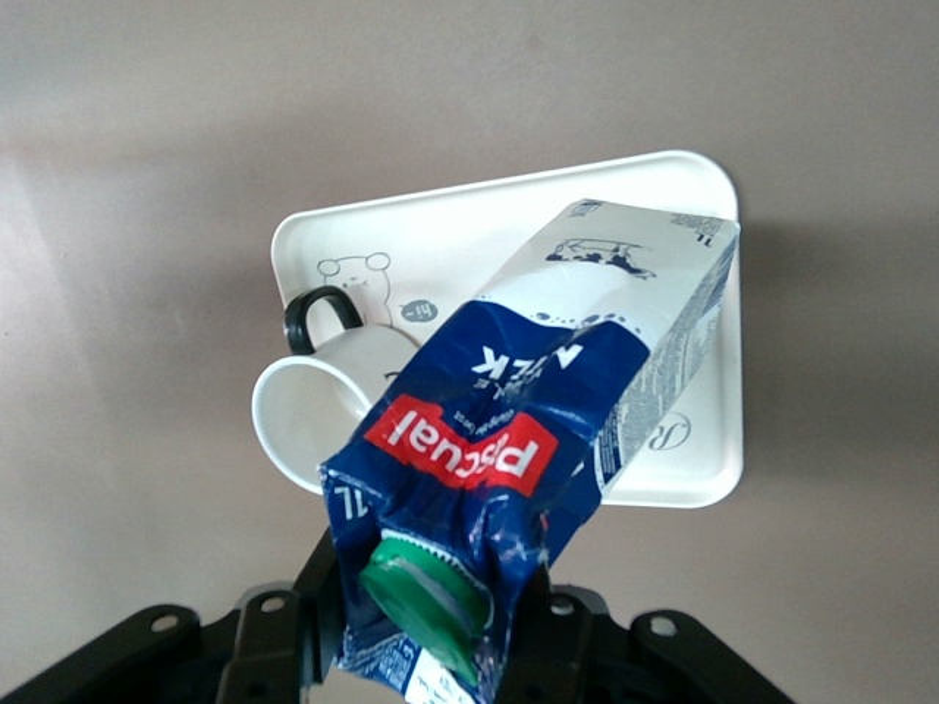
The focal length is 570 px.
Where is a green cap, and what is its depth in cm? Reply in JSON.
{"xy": [421, 593], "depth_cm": 11.6}
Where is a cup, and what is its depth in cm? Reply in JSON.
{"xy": [317, 392], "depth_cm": 38.3}
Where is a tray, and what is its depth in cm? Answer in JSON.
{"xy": [413, 255], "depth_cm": 38.5}
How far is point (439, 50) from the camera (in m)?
0.334
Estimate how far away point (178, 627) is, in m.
0.107
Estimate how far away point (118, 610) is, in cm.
69.2
